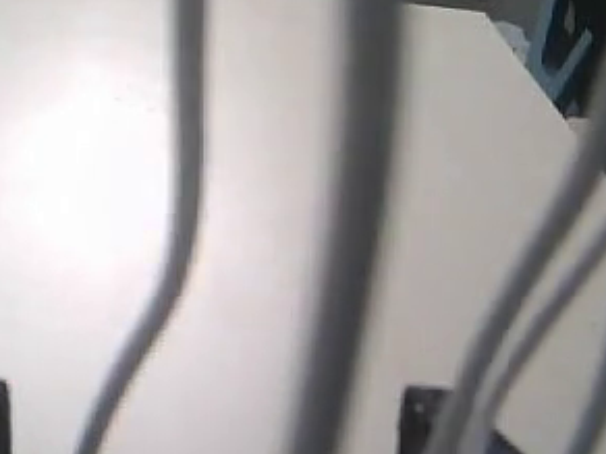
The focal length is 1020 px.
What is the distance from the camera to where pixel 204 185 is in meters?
0.52

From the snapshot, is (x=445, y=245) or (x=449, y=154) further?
(x=449, y=154)

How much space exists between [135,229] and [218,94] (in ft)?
0.53

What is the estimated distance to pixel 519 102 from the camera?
69.0 centimetres

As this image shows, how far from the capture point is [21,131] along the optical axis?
1.755 feet

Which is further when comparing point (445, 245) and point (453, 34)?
point (453, 34)

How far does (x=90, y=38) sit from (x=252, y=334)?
11.68 inches

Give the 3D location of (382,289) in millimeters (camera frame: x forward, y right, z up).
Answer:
(482, 37, -29)

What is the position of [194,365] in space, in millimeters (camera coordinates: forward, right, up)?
(412, -44, -56)

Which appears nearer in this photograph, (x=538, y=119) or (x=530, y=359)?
(x=530, y=359)

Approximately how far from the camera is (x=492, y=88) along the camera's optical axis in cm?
70.2

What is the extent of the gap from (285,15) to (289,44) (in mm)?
51

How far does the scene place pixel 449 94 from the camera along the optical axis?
68.3 cm

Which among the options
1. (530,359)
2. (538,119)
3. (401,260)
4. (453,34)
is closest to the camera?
(530,359)

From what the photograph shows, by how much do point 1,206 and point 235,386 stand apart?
0.15 meters

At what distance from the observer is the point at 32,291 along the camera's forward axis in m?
0.43

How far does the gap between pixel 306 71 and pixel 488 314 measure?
0.849 feet

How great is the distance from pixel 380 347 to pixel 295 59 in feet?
0.96

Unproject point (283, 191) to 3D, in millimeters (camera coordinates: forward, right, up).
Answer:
(537, -10, 19)

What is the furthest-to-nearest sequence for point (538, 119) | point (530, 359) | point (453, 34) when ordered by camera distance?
point (453, 34) → point (538, 119) → point (530, 359)

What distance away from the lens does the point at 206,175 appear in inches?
20.86

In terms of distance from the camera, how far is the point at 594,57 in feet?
4.11

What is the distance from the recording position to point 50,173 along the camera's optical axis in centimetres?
50.7
